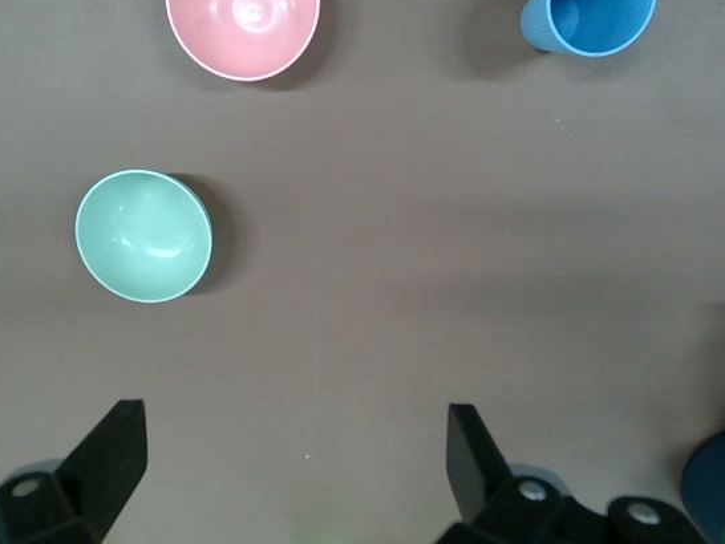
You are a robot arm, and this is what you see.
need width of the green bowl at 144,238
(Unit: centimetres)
roughly 13.0 cm
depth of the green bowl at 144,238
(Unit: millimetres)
It's about 544 mm away.
